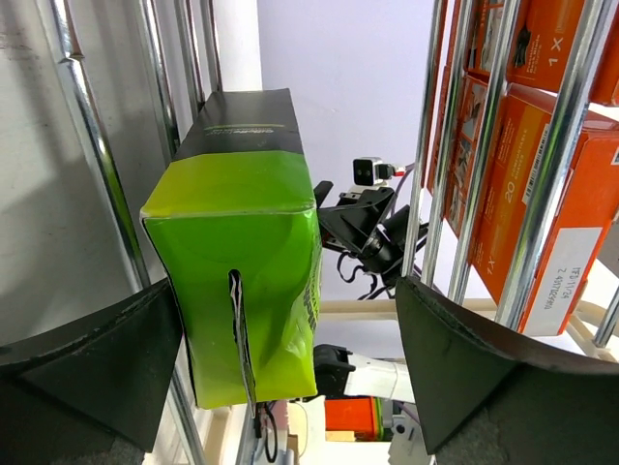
Looking from the shelf bar seen at column 596, row 18 in the image, is the orange box seen at column 590, row 198 up or down? Answer: down
Is the claw right of the orange box seen at column 590, row 198? Answer yes or no. Answer: no
Which lateral direction increases the gripper's distance from the shelf bar seen at column 596, row 18? Answer: left
